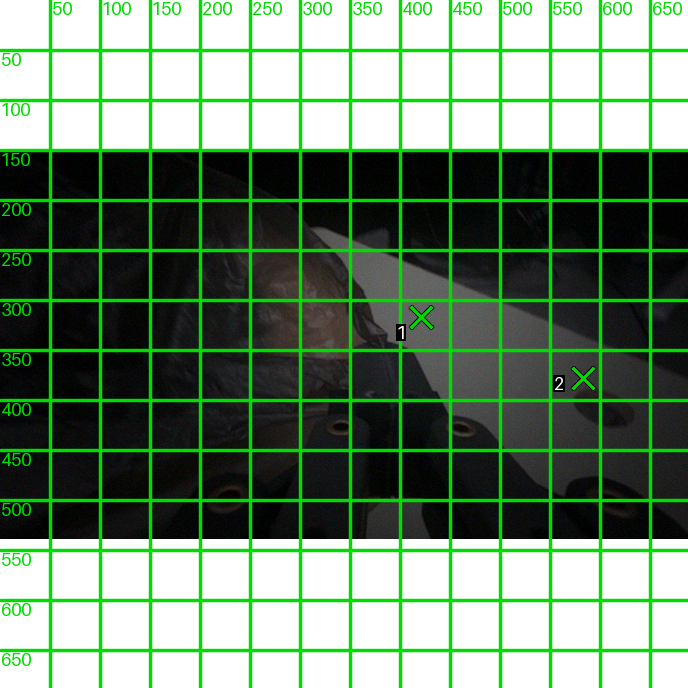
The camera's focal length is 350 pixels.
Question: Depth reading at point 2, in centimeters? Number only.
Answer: 34

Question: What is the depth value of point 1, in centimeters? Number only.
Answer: 44

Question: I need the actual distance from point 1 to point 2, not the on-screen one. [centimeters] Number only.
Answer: 18

